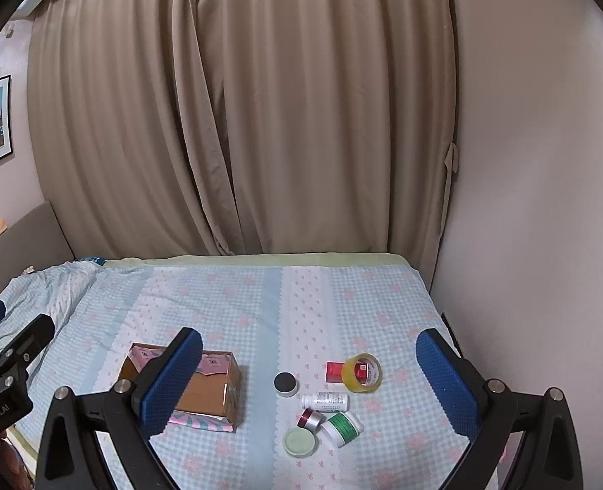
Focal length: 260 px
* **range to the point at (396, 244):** 105.9 centimetres
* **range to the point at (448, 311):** 92.6 centimetres
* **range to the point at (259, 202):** 101.4 centimetres
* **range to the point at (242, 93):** 80.1 centimetres
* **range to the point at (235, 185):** 99.3 centimetres
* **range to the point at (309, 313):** 76.6 centimetres
